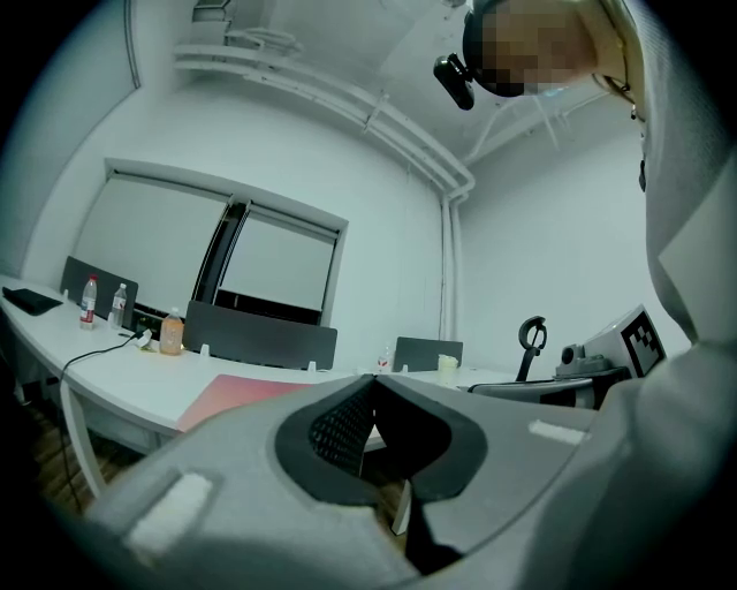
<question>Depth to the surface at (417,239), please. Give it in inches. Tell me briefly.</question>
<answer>The range from the camera to the surface at (417,239) is 61.8 in.</answer>
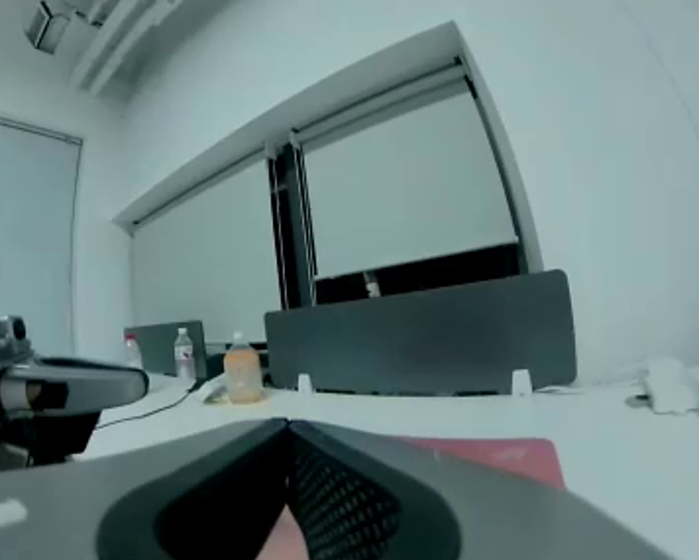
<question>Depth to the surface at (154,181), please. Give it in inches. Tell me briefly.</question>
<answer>The range from the camera to the surface at (154,181) is 52.6 in.</answer>
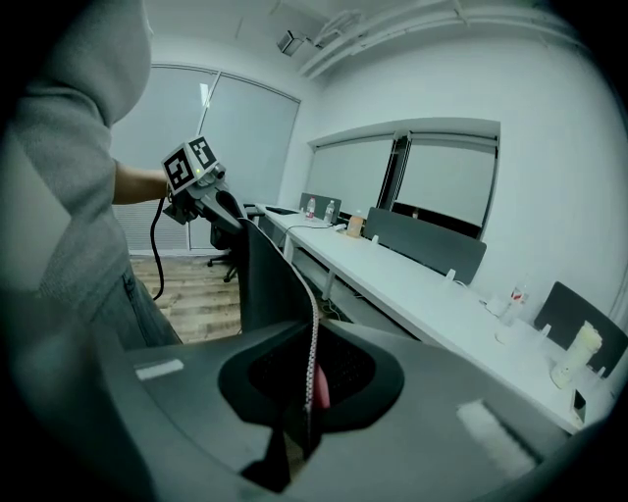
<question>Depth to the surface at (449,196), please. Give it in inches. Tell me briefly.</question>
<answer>The range from the camera to the surface at (449,196) is 31.5 in.</answer>
